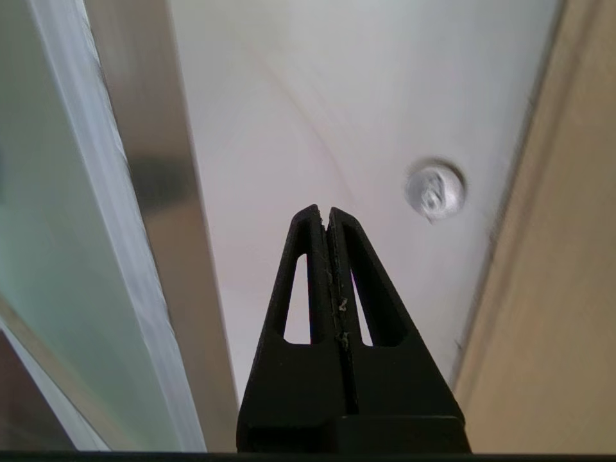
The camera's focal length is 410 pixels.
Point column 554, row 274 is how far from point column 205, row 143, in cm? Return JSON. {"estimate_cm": 36.2}
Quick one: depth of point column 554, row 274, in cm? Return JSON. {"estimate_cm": 36.2}
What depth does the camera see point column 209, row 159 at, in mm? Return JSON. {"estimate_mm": 467}
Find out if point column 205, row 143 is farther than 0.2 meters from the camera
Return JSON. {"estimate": true}
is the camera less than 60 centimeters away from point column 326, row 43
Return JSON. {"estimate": true}
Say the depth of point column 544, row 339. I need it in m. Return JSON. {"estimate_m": 0.397}
